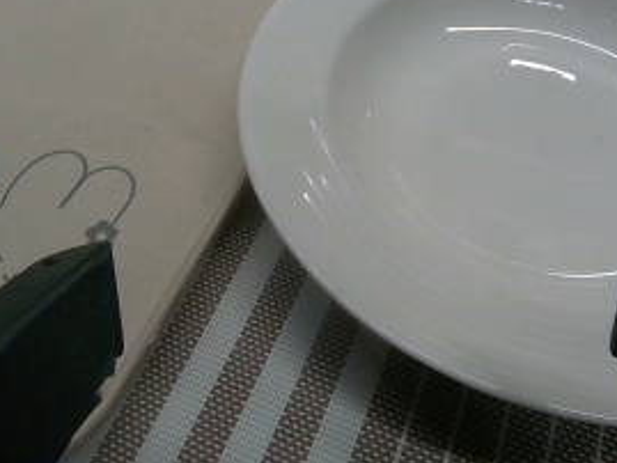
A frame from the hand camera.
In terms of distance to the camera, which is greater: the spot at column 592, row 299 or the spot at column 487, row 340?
the spot at column 592, row 299

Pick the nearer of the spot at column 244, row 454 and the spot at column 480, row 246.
the spot at column 244, row 454

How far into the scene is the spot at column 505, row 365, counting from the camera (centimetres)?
12.1cm

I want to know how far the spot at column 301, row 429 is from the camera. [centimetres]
14.6cm

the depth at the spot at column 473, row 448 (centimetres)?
14.2cm

